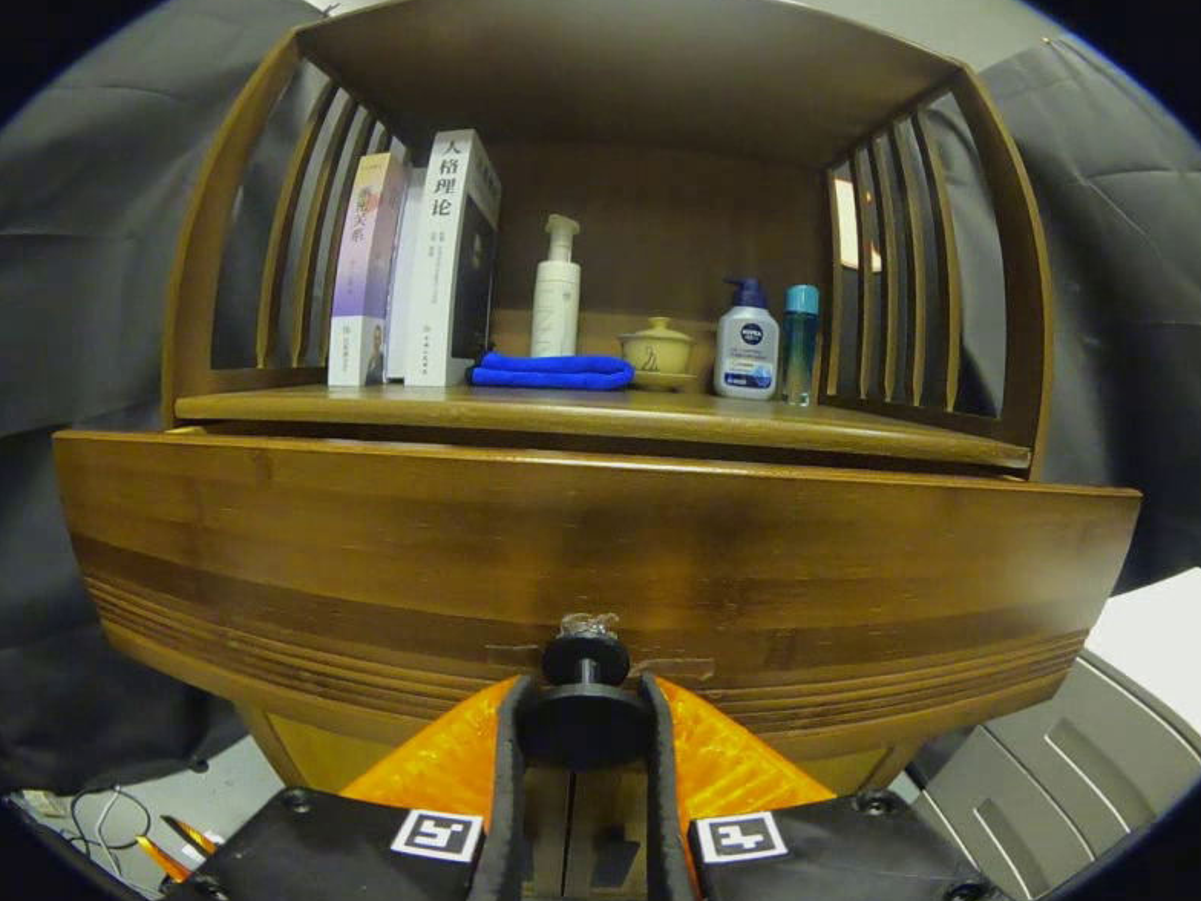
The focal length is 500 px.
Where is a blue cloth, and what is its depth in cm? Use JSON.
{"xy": [582, 373], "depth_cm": 41.1}
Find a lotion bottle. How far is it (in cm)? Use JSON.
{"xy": [556, 281], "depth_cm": 43.9}
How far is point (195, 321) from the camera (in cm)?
22.5
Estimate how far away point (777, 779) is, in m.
0.08
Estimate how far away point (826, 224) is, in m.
0.50
